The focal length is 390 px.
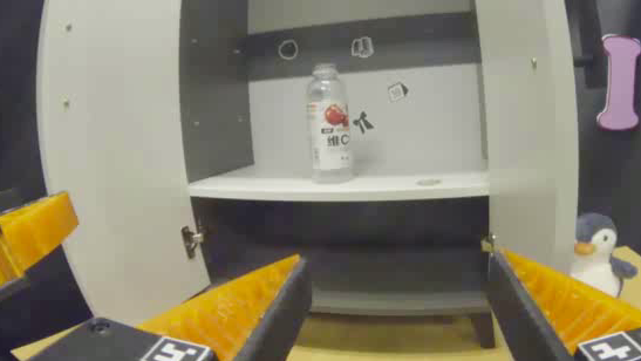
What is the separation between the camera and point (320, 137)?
634 mm

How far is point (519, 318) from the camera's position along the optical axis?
0.334ft

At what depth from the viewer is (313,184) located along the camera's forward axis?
639 millimetres

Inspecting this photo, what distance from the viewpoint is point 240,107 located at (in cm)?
79.6

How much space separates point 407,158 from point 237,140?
1.208ft

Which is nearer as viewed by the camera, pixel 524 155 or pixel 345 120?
pixel 524 155

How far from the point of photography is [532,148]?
263 millimetres

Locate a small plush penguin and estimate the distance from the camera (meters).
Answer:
[598, 253], 0.534 meters

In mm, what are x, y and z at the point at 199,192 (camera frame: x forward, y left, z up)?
(635, 211, -31)

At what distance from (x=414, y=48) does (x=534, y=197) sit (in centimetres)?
55.5

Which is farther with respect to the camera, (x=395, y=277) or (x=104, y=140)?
(x=395, y=277)

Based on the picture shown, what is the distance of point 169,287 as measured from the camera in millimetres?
576

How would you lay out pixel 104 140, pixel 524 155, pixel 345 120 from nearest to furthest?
pixel 524 155
pixel 104 140
pixel 345 120

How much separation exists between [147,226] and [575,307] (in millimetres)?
560

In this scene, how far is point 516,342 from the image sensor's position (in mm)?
102

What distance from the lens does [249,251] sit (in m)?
0.85

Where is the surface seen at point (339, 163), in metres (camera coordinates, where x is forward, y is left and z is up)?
(0.641, -0.032, 0.032)

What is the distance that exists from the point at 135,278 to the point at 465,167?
0.66 metres
